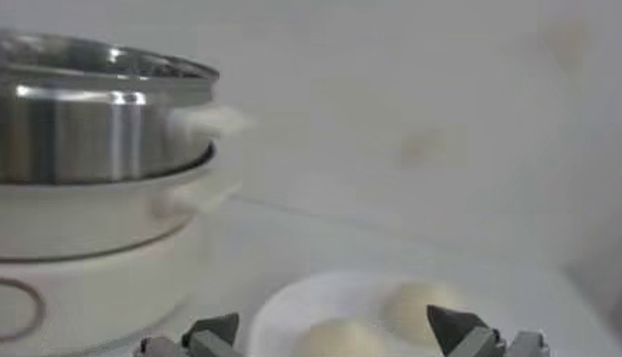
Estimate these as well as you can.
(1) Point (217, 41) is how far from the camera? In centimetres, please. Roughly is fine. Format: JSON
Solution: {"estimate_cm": 68}
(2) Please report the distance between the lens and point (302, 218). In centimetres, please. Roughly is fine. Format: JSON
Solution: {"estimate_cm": 72}
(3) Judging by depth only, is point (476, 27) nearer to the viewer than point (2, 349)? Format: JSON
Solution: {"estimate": false}
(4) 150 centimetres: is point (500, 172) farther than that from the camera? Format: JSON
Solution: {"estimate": false}
